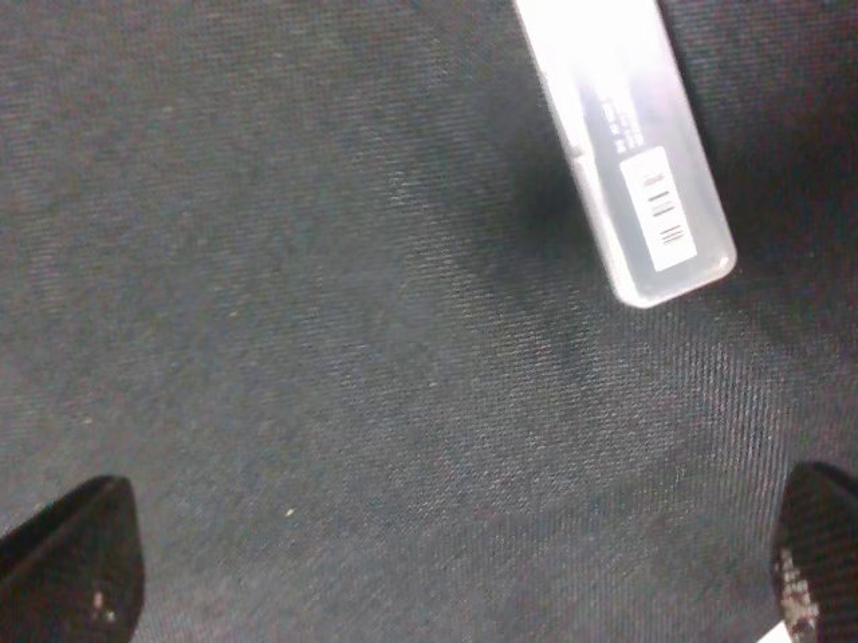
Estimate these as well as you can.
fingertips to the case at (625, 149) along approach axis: 13.3 cm
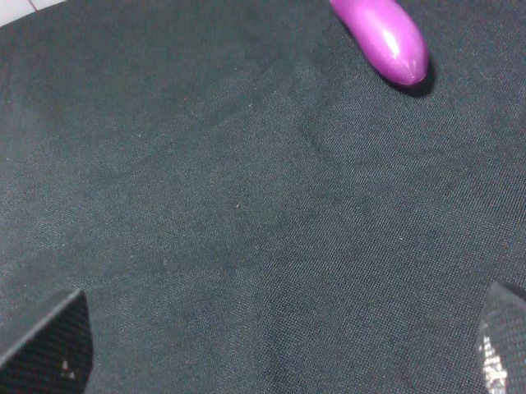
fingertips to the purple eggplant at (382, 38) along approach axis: 35.6 cm
